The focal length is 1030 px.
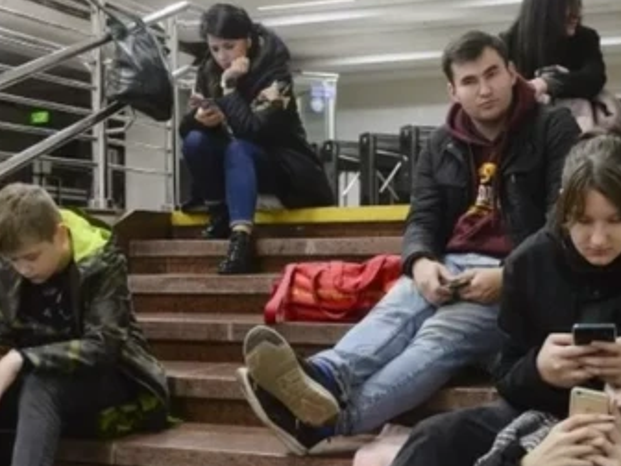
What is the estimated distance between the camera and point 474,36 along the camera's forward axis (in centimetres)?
263

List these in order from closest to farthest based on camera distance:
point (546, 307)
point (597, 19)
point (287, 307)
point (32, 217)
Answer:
point (546, 307) < point (32, 217) < point (287, 307) < point (597, 19)

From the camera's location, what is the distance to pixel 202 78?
3989 millimetres

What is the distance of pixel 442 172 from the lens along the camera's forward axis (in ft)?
9.23

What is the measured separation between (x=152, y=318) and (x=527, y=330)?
165cm

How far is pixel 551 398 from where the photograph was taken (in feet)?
6.60

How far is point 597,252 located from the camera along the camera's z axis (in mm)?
1953

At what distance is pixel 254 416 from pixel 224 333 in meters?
0.41

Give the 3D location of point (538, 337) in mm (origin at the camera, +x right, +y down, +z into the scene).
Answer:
(462, 212, 2097)

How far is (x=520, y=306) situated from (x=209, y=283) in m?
1.68

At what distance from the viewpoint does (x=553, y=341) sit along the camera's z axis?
6.49ft

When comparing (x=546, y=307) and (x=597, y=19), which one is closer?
(x=546, y=307)

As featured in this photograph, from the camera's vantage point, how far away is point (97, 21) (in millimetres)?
4546

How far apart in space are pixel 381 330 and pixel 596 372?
2.57 feet

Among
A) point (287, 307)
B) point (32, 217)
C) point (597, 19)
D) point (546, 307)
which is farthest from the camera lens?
point (597, 19)

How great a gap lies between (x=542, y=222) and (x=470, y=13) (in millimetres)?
7874

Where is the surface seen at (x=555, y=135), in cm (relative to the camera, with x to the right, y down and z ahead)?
(64, -25, 269)

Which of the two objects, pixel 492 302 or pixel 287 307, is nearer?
pixel 492 302

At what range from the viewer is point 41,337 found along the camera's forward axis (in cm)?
270

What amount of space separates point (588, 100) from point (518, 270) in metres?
1.44

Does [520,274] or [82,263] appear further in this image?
[82,263]

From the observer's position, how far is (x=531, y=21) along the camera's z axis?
11.2 feet

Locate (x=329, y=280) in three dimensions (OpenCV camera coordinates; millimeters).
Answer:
(59, 144, 3148)
